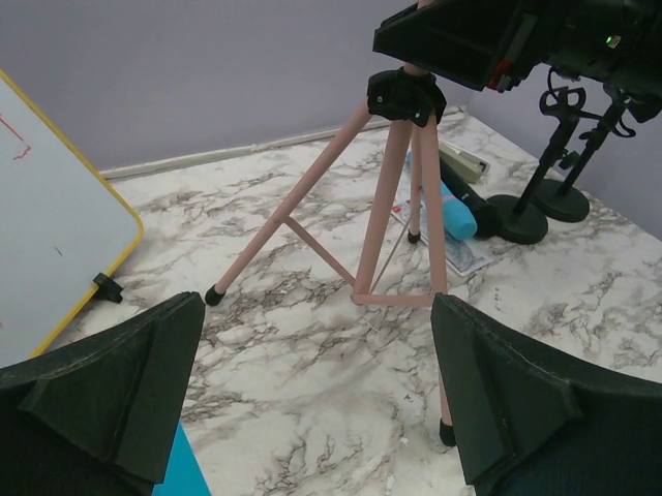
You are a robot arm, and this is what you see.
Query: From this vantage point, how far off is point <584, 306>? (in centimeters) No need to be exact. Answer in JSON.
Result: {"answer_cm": 57}
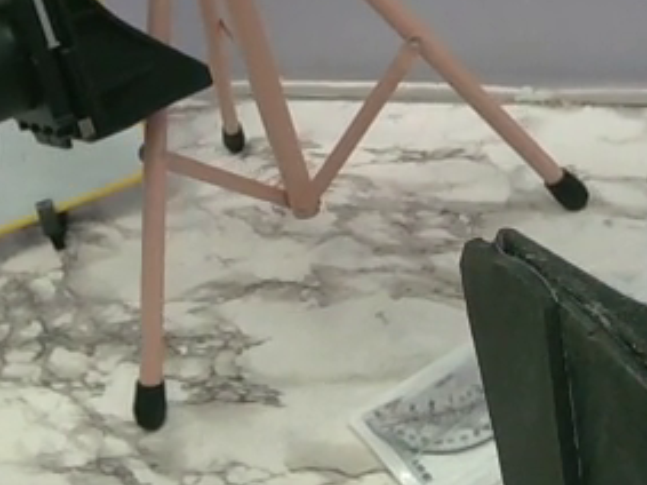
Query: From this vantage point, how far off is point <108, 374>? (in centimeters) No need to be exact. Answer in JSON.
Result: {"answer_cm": 58}
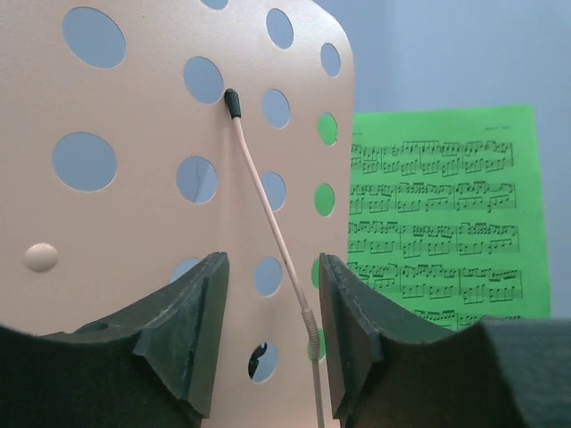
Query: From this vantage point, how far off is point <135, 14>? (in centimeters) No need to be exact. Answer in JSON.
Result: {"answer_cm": 13}
